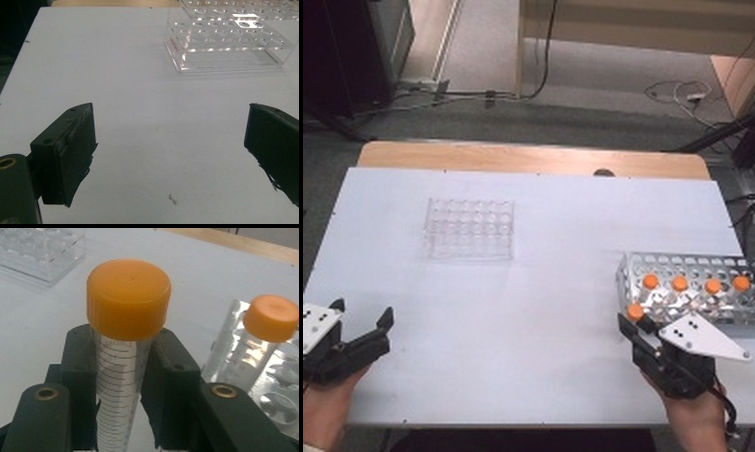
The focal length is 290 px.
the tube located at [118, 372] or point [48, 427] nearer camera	point [48, 427]
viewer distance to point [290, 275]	42.1cm
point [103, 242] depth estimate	42.3cm
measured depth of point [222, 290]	37.5cm
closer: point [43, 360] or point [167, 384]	point [167, 384]
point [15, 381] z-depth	23.0cm
